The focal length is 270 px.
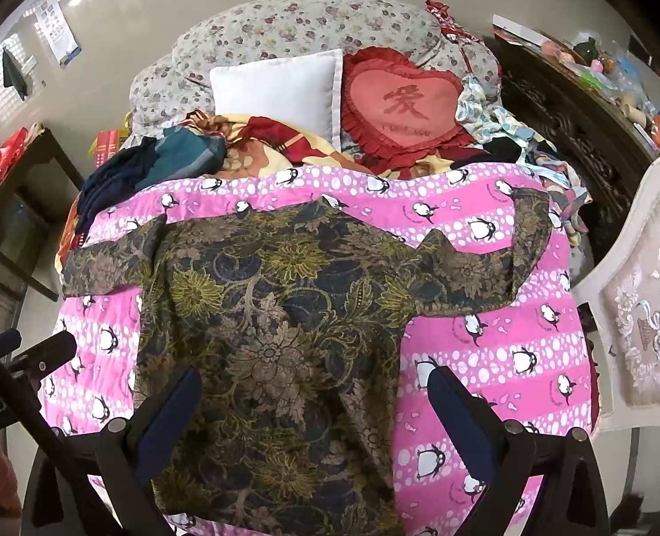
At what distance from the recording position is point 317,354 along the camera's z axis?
36.2cm

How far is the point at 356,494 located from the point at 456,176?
1.935 feet

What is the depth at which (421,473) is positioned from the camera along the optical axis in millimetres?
281

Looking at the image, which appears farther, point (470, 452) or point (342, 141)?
point (342, 141)

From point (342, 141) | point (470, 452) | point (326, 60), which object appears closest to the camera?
point (470, 452)

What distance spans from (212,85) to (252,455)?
93.5 centimetres

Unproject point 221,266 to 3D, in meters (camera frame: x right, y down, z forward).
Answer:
(-0.163, -0.003, 0.391)

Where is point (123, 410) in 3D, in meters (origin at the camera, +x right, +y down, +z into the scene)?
(-0.340, 0.231, 0.309)

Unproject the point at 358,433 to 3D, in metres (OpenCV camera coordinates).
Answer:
(0.040, 0.211, 0.304)

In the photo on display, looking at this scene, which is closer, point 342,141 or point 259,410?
point 259,410

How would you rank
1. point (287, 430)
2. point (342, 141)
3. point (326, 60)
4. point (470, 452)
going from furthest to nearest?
1. point (342, 141)
2. point (326, 60)
3. point (287, 430)
4. point (470, 452)

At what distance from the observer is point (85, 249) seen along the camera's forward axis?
1.333ft

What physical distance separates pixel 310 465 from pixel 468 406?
0.30m

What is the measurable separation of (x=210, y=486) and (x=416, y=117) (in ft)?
2.94

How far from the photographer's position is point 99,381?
33.2cm

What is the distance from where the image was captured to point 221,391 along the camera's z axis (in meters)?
0.34

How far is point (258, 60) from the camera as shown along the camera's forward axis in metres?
0.64

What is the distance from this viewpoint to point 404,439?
303 millimetres

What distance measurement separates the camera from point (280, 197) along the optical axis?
1.715 ft

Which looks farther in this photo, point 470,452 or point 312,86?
point 312,86

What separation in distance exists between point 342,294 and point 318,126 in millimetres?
543

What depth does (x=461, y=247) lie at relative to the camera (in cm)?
46.0

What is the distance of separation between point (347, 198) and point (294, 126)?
27.3 centimetres
